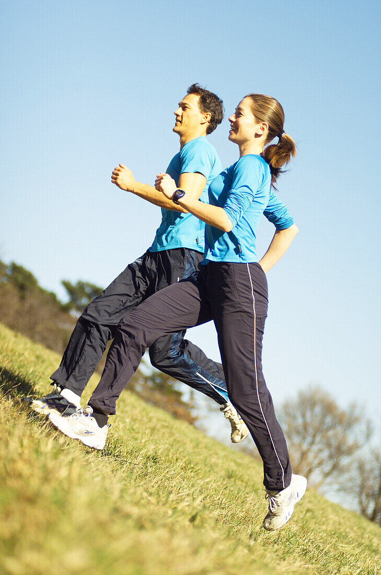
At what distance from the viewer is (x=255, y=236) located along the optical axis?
340 centimetres

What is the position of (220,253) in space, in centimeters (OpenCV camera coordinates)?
(20, -22, 331)

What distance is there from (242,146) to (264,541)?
8.49ft

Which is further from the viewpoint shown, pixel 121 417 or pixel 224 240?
pixel 121 417

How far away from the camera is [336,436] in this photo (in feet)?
102

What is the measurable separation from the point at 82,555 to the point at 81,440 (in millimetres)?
2134

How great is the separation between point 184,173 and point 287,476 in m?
2.34

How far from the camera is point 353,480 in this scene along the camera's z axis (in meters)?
27.2

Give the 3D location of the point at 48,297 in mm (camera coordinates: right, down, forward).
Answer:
(-10779, 736, 37906)

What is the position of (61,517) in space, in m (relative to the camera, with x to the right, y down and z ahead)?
(-0.35, 0.63, 1.36)

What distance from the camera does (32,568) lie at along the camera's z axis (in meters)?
1.16

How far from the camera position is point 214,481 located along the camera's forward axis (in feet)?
14.9

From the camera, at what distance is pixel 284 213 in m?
3.91

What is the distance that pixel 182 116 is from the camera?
4523mm

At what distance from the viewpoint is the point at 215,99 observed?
4.67 m

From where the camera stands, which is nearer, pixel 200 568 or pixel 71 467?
pixel 200 568

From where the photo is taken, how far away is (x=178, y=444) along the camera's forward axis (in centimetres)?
595

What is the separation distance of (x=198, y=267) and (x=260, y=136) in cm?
110

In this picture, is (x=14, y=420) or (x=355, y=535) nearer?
(x=14, y=420)

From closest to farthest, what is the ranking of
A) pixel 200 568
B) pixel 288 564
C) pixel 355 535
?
pixel 200 568, pixel 288 564, pixel 355 535

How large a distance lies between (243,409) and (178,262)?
1322 mm

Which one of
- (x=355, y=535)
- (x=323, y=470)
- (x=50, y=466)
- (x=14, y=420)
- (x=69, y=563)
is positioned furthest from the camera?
(x=323, y=470)

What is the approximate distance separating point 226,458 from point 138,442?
2.88 meters
